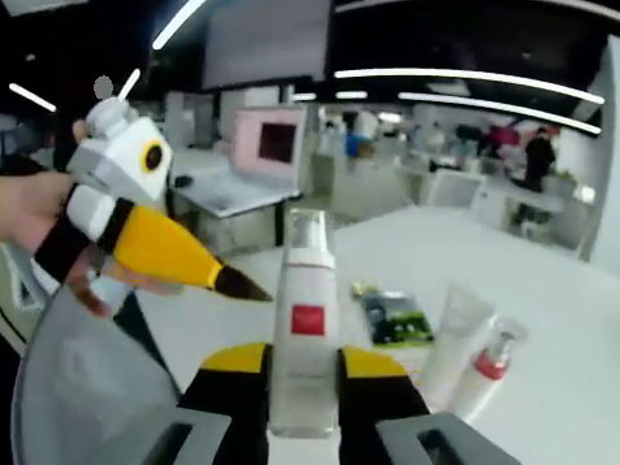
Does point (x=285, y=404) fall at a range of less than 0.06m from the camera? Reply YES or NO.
NO

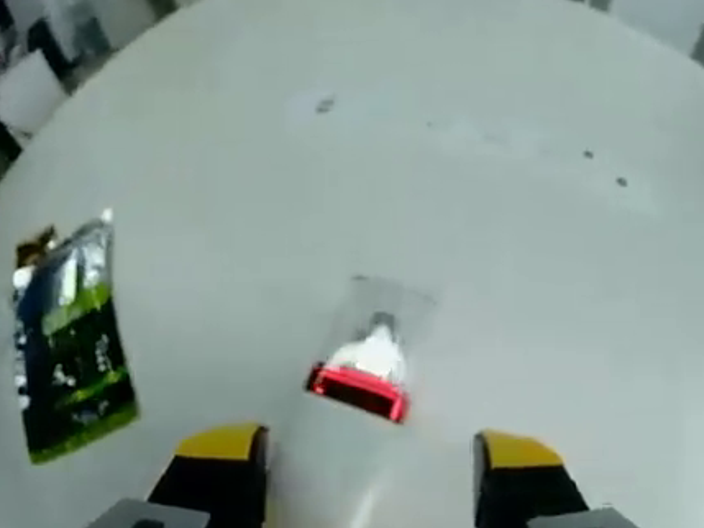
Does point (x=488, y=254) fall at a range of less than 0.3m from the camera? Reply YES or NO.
YES

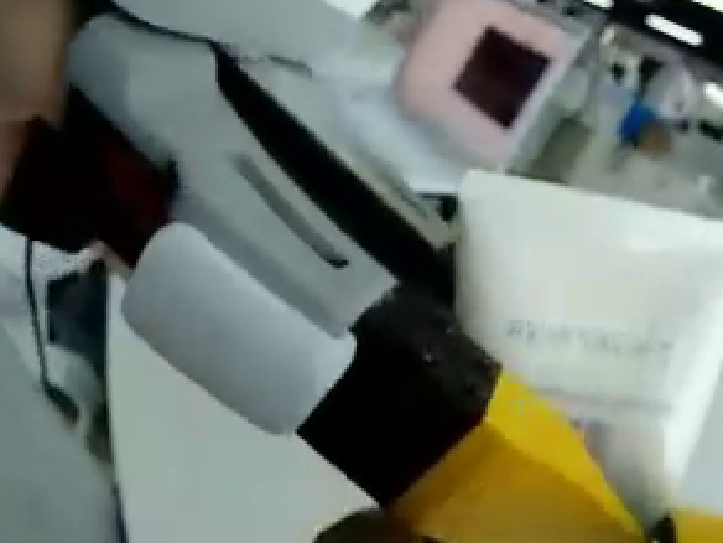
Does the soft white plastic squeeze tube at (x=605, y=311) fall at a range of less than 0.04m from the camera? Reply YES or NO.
NO

